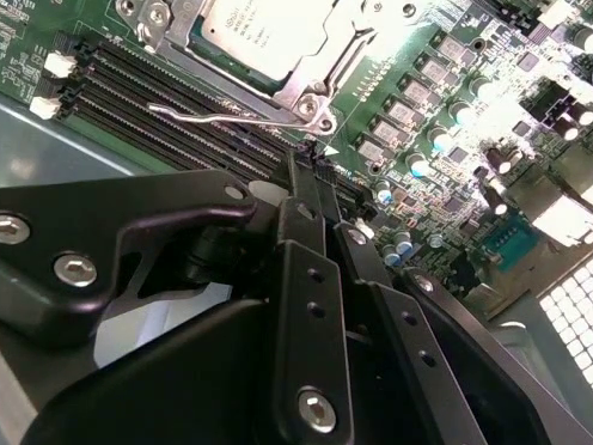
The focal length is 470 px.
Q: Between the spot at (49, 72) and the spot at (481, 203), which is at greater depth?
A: spot at (481, 203)
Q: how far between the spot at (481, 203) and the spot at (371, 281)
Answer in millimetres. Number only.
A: 142
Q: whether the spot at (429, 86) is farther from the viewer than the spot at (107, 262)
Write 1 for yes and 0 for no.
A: 1
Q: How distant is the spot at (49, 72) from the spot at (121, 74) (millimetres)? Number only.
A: 28
